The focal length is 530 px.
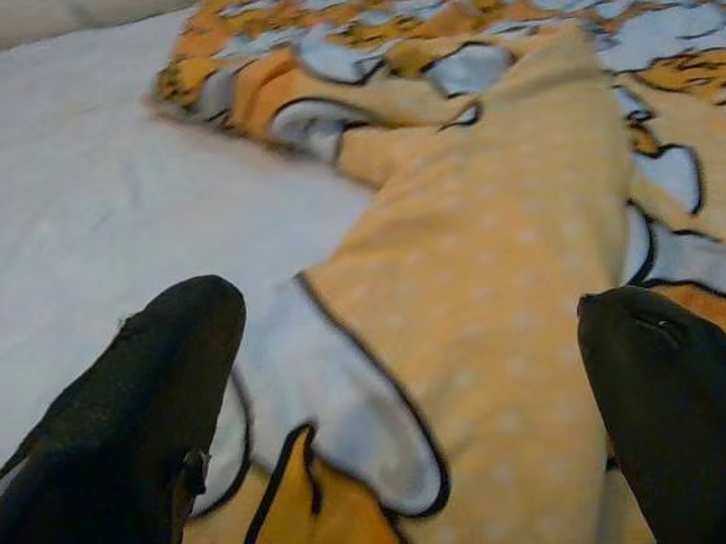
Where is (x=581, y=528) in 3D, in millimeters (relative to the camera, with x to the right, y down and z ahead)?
(105, 124, 255)

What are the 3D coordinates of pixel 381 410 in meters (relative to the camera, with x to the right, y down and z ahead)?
(0.010, 0.074, 0.285)

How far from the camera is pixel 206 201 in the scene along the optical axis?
0.488 m

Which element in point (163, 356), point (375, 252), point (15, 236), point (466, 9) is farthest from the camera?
point (466, 9)

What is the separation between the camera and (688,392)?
70 mm

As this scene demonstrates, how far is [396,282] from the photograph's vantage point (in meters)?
0.329

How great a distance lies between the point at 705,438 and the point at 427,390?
219mm

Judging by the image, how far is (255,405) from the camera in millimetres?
300

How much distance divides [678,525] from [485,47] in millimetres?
523

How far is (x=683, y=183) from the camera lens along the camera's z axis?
0.391 m

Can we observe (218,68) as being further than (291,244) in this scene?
Yes

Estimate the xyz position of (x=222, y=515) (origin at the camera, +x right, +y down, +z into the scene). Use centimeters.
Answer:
(-7.5, 13.1, 28.7)

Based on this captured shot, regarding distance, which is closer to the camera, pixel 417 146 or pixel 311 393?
pixel 311 393

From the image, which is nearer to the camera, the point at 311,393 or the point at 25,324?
the point at 311,393

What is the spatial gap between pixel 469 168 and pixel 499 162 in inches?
0.83

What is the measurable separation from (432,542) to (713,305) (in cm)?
19.3

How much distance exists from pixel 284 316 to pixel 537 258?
155 mm

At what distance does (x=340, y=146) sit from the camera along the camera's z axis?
478mm

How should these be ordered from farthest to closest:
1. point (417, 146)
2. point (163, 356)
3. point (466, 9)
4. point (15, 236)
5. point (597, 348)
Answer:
1. point (466, 9)
2. point (15, 236)
3. point (417, 146)
4. point (597, 348)
5. point (163, 356)

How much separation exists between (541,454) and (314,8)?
36.11 inches

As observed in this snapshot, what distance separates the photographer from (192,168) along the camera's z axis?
547 mm

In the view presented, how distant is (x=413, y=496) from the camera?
0.271 meters

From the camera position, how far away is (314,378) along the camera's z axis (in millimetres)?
301
